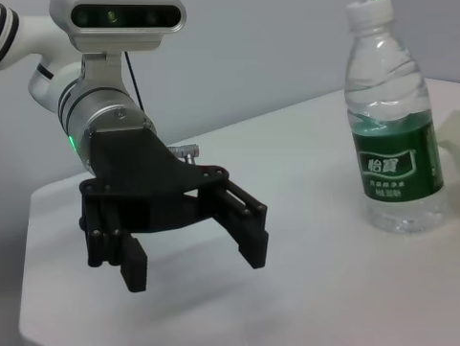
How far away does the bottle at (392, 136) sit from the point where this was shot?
The distance from the camera to the bottle at (392, 136) is 42.3 cm.
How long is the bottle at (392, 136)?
Along its longest axis, the bottle at (392, 136) measures 17.7 cm.
